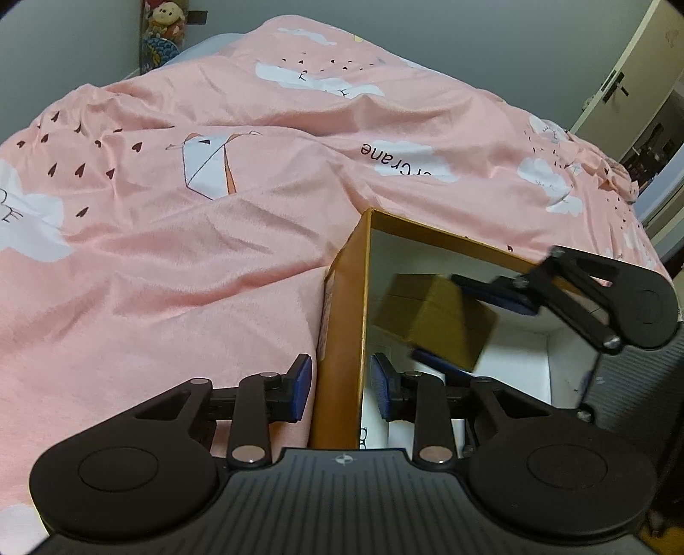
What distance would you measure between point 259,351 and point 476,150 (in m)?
0.463

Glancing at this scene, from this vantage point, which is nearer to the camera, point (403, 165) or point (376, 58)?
point (403, 165)

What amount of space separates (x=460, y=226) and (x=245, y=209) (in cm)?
26.2

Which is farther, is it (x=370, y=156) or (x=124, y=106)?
(x=370, y=156)

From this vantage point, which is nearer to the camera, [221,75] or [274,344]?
[274,344]

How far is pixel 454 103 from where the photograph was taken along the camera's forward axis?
1.516ft

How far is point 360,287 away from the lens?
16.8 centimetres

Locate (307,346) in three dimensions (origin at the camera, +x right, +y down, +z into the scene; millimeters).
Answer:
(-24, 41, 214)

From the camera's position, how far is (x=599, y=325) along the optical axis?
0.398 ft

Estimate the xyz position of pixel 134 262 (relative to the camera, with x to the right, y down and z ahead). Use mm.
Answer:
(-152, -17, 196)

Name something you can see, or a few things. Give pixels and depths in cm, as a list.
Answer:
- grey wall (491, 38): 122.6 cm

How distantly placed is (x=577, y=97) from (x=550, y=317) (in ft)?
6.438

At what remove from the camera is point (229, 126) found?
31.2cm

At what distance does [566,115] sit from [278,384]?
2.229m

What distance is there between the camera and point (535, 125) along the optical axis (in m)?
0.838

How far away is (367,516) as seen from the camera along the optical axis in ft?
0.141

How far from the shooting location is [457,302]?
0.619ft

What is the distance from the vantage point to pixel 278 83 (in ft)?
1.318
